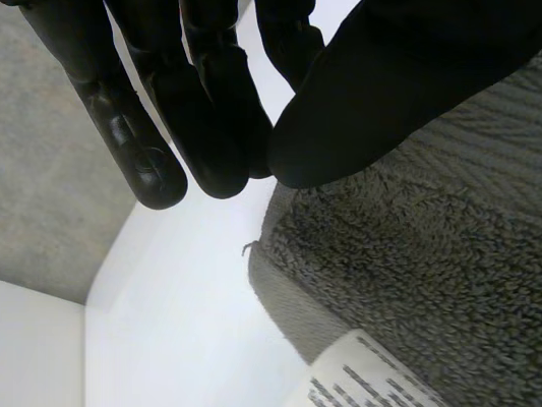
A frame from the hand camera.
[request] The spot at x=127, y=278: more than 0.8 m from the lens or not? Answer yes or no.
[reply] No.
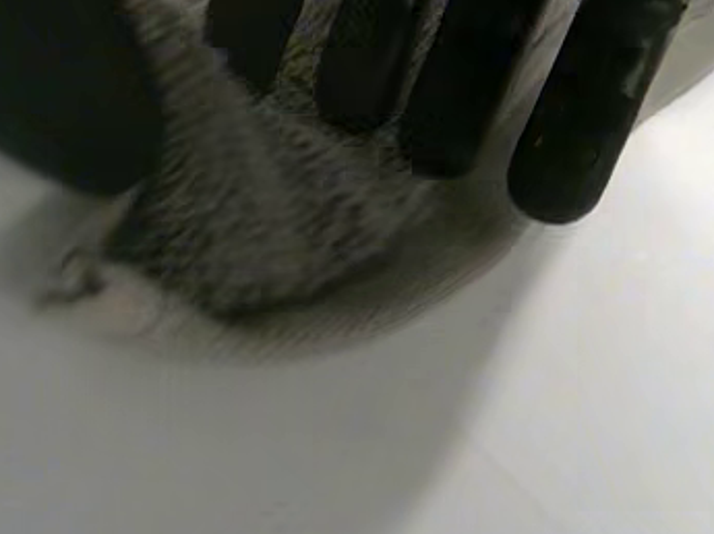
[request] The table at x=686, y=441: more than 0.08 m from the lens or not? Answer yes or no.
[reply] Yes.
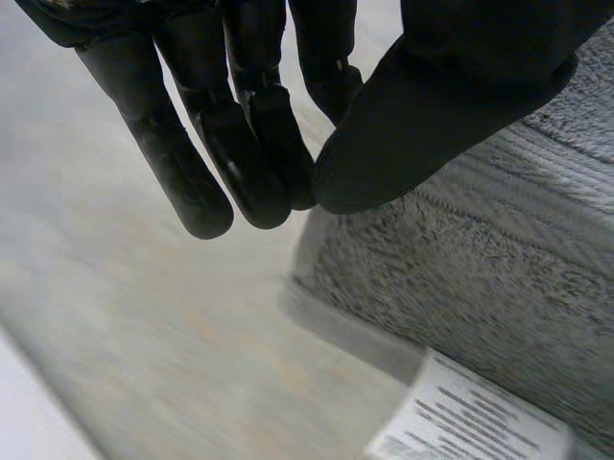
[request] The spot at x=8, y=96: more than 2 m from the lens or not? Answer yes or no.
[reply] No.
